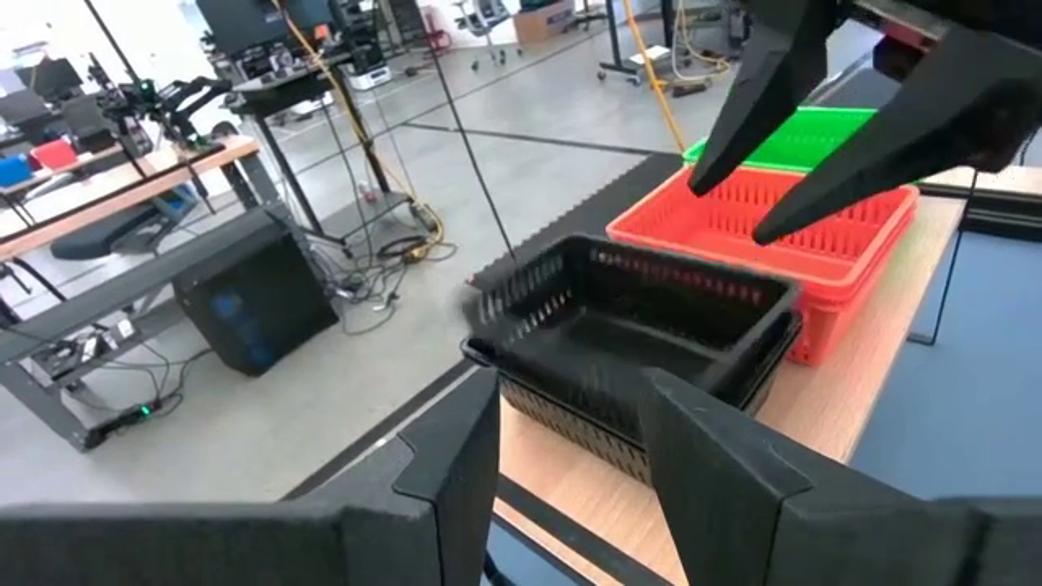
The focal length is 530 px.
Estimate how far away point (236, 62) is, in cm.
257.7
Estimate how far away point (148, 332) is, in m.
2.487
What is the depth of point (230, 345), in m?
2.254
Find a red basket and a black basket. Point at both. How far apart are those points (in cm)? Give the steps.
Red basket: at (834, 254), depth ≈ 35.7 cm
Black basket: at (609, 308), depth ≈ 36.3 cm
Difference in the image plane ≈ 15.7 cm
Depth difference = 36.3 - 35.7 = 0.6 cm
Total distance = √(difference in the image plane² + depth difference²) = √(15.7² + 0.6²) = 15.7 cm
